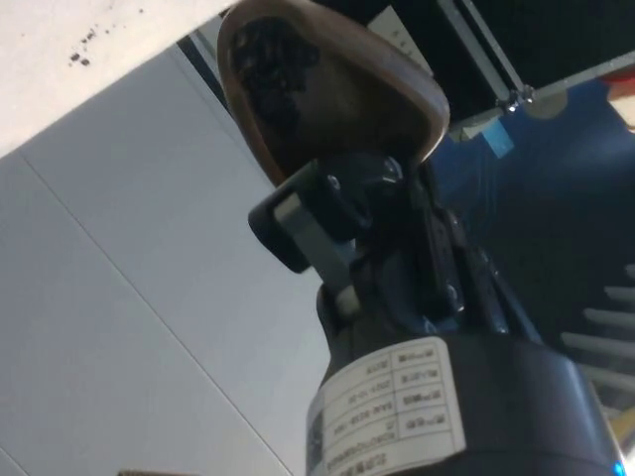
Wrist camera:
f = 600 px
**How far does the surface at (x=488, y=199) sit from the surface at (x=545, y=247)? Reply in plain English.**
Around 0.4 metres, point to point.

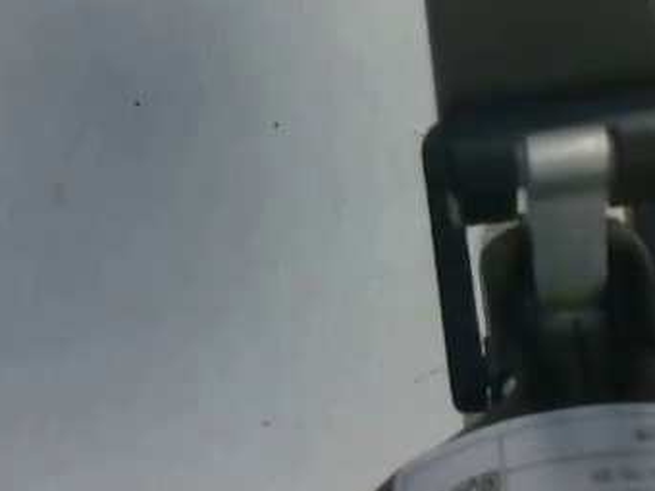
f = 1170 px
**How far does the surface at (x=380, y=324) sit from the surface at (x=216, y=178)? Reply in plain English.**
Around 0.1 metres, point to point.

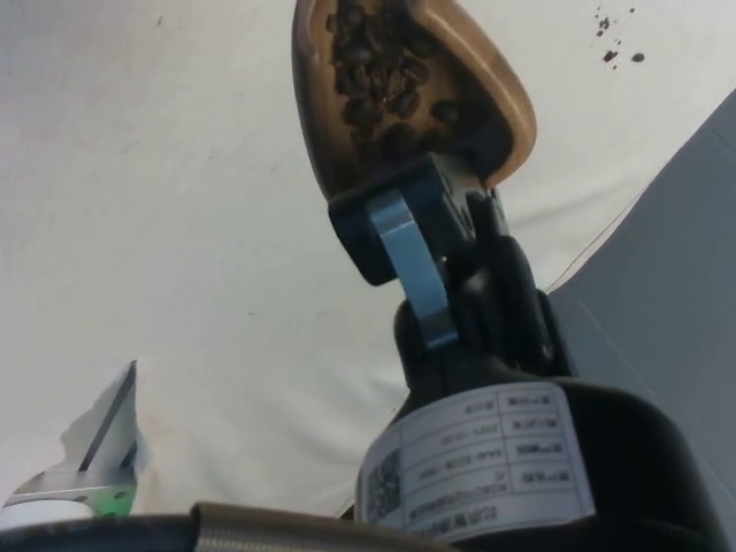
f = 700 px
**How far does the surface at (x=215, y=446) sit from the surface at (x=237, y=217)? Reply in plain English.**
Around 0.3 metres, point to point.

